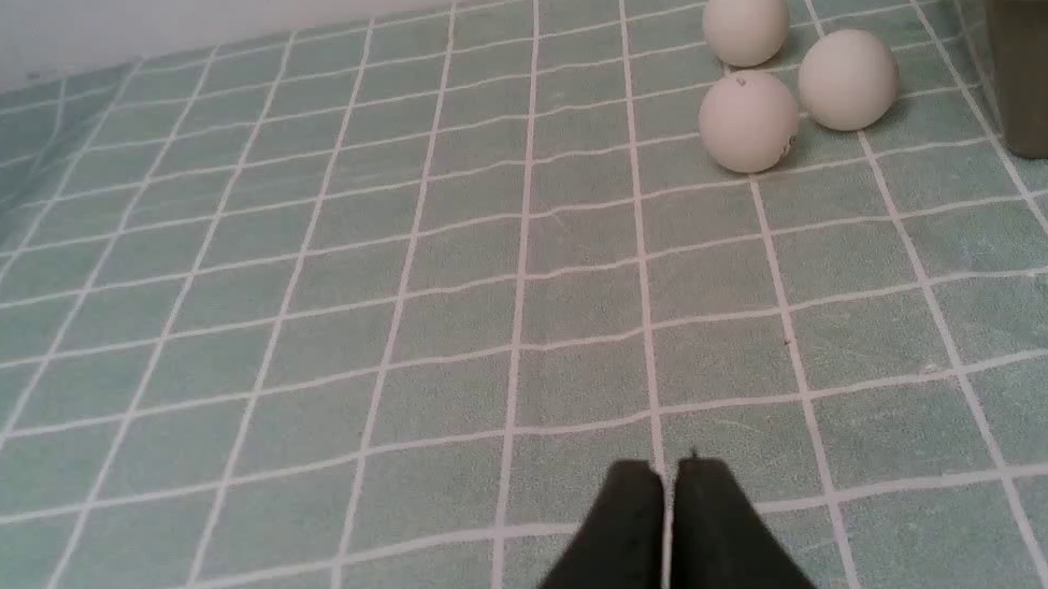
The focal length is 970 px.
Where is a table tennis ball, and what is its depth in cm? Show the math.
Pixel: (849, 74)
Edges: (805, 105), (892, 54)
Size in the image = √((892 − 805)² + (105 − 54)²) = 101 px
True size ≈ 3.9 cm
Distance = focal length × true size / size in the image = 970 × 3.9 / 101 = 37.5 cm
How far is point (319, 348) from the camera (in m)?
0.352
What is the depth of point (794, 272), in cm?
34.2
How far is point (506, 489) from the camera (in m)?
0.290
